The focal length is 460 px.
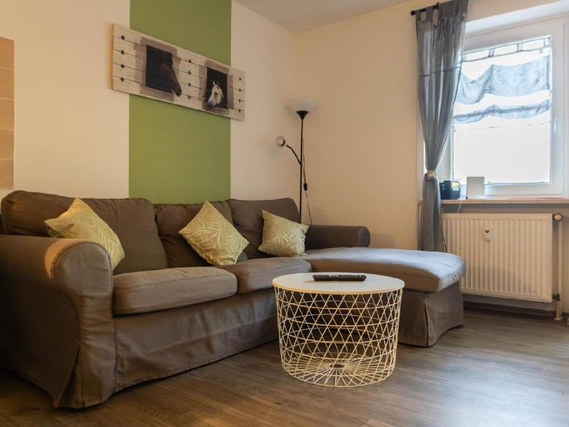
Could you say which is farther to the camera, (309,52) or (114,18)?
(309,52)

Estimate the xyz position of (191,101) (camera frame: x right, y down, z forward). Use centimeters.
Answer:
(-70, -84, 341)

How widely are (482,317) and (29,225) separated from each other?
2961 mm

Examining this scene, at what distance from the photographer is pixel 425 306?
2.57 meters

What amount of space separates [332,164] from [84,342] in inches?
120

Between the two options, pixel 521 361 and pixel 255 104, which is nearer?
pixel 521 361

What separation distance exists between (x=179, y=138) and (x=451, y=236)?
7.35ft

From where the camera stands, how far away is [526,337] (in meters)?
2.76

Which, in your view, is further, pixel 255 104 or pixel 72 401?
pixel 255 104

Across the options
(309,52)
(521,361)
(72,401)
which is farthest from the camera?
(309,52)

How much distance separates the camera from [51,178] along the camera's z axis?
2.62 m

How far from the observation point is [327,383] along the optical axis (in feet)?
6.64

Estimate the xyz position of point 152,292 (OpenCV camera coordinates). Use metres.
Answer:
(-0.57, 0.34, 1.97)

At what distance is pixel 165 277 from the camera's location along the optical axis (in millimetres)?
2064

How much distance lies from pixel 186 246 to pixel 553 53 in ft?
10.0

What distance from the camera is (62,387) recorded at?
69.5 inches

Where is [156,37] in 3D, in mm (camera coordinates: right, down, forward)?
(-894, -1233, 3183)

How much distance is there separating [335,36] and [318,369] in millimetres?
3247

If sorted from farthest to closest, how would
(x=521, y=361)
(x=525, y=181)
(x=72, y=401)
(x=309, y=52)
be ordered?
(x=309, y=52) > (x=525, y=181) > (x=521, y=361) > (x=72, y=401)

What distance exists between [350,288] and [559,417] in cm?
90

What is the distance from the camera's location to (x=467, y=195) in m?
3.62

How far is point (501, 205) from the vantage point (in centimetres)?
351

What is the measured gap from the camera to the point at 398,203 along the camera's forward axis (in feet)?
13.0
